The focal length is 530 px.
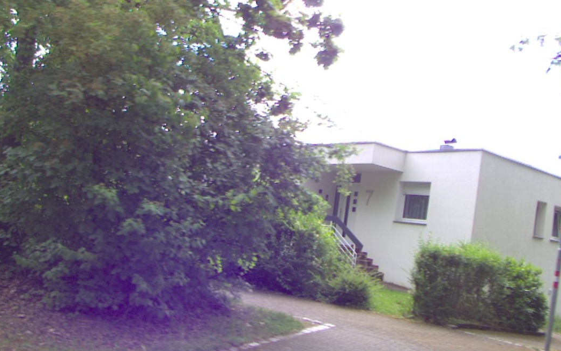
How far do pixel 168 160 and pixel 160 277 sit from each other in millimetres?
1223

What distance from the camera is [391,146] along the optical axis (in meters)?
16.4

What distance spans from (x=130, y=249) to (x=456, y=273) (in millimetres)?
6441

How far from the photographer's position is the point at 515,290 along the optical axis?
35.8ft

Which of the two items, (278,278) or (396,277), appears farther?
(396,277)

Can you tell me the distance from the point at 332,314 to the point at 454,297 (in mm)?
2418

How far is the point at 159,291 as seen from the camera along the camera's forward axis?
18.5 feet

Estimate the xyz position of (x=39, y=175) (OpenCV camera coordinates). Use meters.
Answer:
(-2.57, 0.00, 5.50)

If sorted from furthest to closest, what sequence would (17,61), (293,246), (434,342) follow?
(293,246) > (434,342) > (17,61)

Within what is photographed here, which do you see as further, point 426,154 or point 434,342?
point 426,154

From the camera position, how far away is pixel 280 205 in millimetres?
7038

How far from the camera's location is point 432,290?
9.85 m

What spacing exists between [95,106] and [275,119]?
3242 mm

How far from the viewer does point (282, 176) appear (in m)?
8.69

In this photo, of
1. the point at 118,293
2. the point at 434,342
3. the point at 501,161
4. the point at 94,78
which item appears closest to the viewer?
the point at 94,78

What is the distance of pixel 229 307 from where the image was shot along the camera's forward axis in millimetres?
7458

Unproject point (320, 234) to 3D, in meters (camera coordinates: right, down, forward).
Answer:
(0.85, 1.23, 11.45)

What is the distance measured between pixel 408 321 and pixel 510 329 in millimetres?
2508

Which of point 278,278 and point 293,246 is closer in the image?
point 278,278

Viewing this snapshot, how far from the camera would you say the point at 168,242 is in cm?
546

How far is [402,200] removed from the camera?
56.0 feet

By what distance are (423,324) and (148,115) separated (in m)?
6.34

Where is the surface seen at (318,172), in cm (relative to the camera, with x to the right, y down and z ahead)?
(52, -4, 758)
